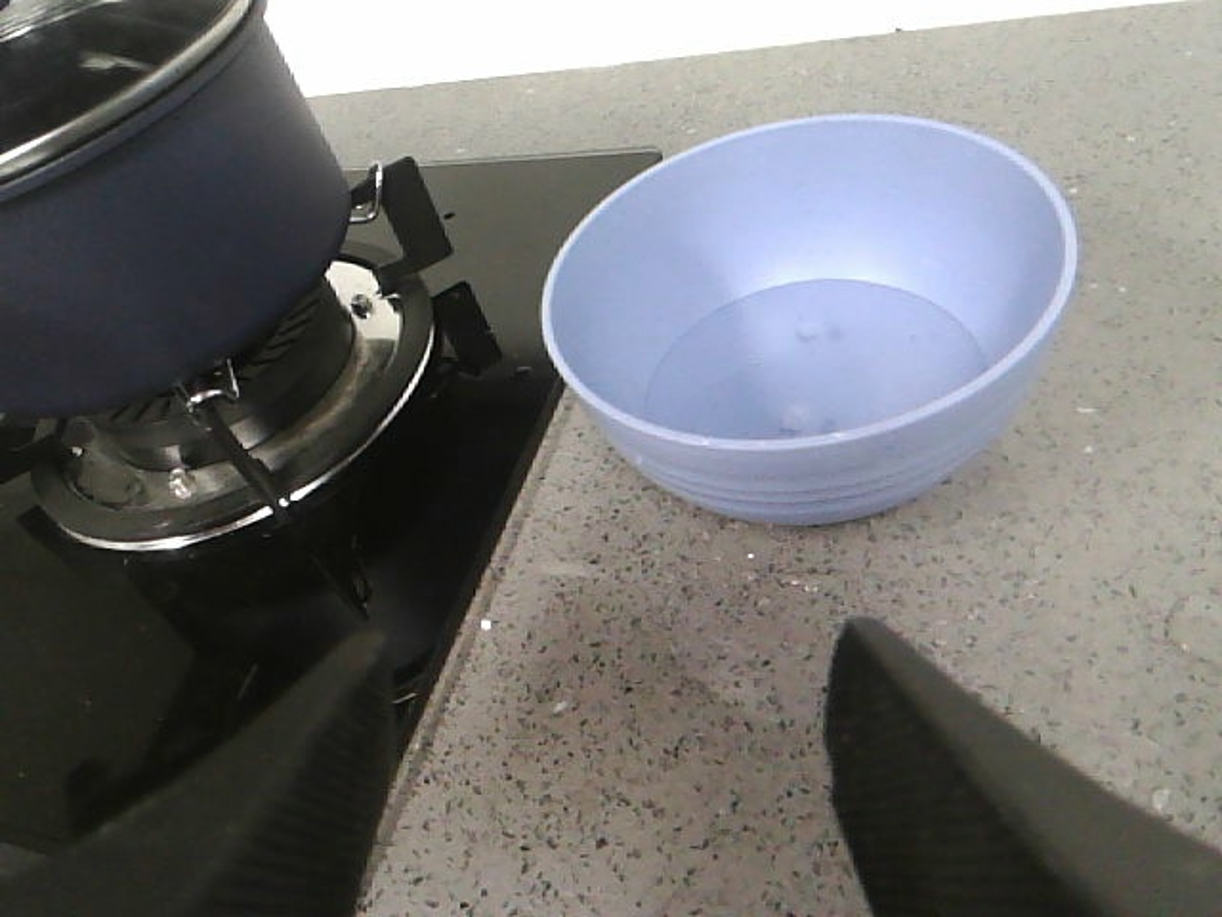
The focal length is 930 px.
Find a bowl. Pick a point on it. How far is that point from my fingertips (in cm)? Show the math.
Where the fingertips would meet: pixel (623, 692), depth ≈ 11.7 cm
Bowl: pixel (804, 316), depth ≈ 33.1 cm
Forward = object depth - fingertip depth = 33.1 - 11.7 = 21.4 cm
Right of the fingertips ≈ 6.5 cm
Down from the fingertips ≈ -7.5 cm
Distance = sqrt(forward^2 + right^2 + down^2) = sqrt(21.4^2 + 6.5^2 + (-7.5)^2) = 23.6 cm
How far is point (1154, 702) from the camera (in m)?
0.230
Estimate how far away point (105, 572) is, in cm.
34.5
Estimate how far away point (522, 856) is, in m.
0.242
